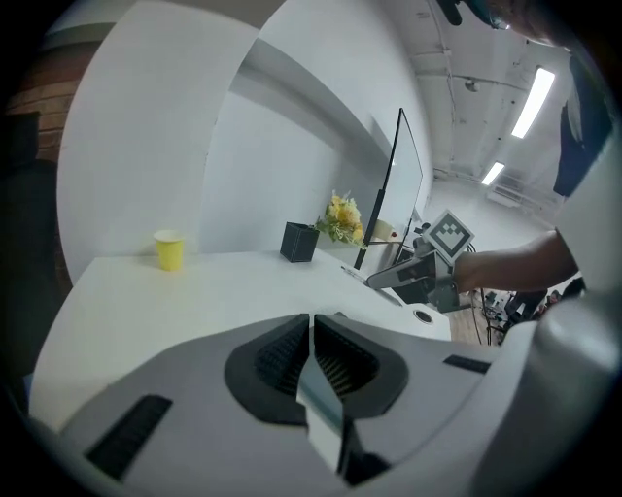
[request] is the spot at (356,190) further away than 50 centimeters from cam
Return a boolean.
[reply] True
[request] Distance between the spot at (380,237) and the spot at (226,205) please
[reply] 80.3 centimeters
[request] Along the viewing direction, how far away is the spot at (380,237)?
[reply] 81.3 centimeters
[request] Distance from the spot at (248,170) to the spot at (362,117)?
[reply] 67.3 centimeters
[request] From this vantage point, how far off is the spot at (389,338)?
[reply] 6.3 centimeters
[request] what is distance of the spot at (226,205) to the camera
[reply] 52.3 centimeters
